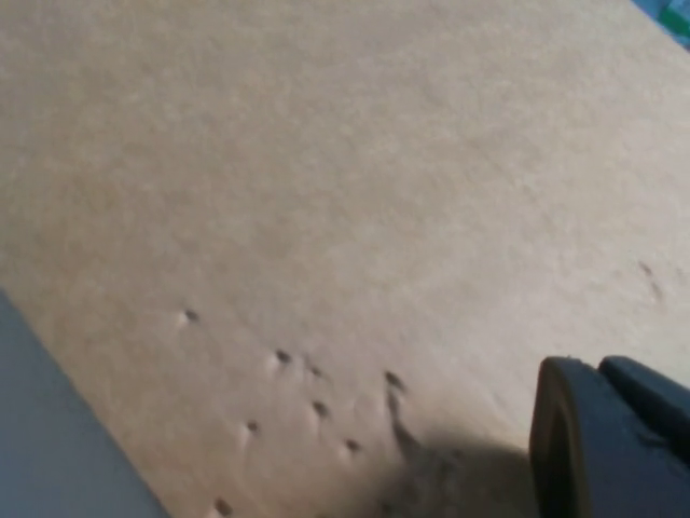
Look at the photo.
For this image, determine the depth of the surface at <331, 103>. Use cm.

About 15.7 cm.

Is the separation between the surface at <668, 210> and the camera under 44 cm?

Yes

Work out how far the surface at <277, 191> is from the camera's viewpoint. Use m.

Close to 0.135 m.

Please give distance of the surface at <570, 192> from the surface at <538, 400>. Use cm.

I'd say 8.0 cm.

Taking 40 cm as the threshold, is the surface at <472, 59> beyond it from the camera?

No

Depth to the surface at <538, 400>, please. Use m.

0.116 m from the camera.

